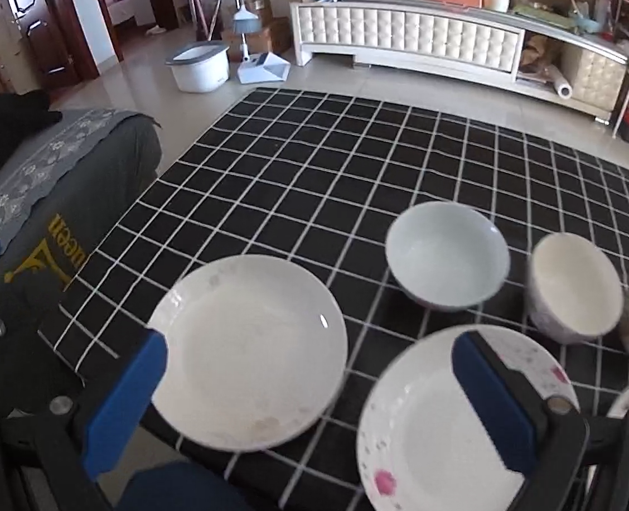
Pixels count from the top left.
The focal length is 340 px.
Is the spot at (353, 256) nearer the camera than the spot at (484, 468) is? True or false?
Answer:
False.
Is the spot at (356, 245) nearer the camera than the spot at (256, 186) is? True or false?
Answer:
True.
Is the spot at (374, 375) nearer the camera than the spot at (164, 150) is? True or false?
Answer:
True.
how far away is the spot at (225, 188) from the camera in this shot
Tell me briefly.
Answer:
About 43.3 cm from the camera.
